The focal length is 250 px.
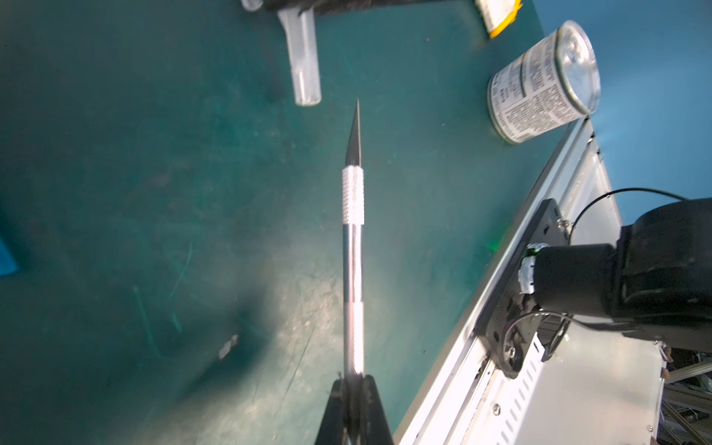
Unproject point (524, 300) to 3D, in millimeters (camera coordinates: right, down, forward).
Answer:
(169, 60, 245)

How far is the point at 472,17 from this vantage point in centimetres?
24.4

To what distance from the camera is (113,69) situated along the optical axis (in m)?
0.107

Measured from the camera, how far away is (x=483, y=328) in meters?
0.217

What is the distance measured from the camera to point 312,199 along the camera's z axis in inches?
5.88

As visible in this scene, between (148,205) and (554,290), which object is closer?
(148,205)

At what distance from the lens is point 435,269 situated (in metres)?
0.200

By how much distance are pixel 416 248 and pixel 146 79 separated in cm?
17.9

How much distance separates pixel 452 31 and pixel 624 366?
0.552 meters

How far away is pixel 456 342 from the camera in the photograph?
0.208 meters

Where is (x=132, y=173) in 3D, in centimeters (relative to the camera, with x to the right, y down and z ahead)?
(-9.6, -2.5, 10.8)

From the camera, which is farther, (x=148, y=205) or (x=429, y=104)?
(x=429, y=104)

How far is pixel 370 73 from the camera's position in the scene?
0.579ft

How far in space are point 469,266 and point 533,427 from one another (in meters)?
0.185

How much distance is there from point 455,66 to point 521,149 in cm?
12.1

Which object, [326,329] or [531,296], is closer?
[326,329]

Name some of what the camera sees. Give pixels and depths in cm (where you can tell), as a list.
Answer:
- metal rail (460, 381): 20.6 cm
- silver carving knife (353, 250)

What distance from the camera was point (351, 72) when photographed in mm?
168
